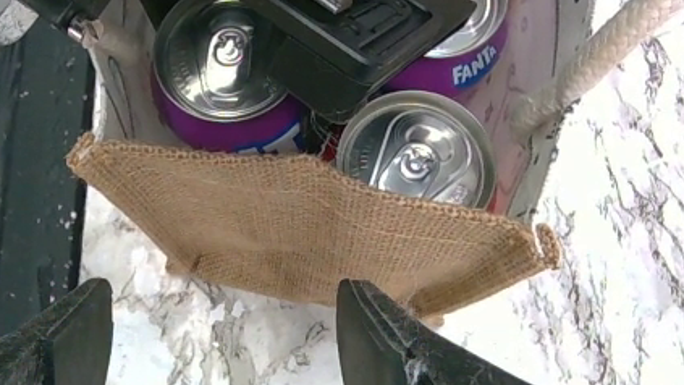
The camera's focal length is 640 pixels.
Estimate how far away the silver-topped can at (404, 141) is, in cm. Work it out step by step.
Real span ≈ 5.1 cm
Opposite edges: (344, 130), (494, 158)
Span in pixels = sqrt((494 - 344)^2 + (158 - 130)^2) = 153 px
Distance = focal length * real span / span in pixels = 640 * 5.1 / 153 = 21.3 cm
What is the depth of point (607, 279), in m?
0.312
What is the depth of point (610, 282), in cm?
31.2
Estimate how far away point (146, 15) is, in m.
0.224
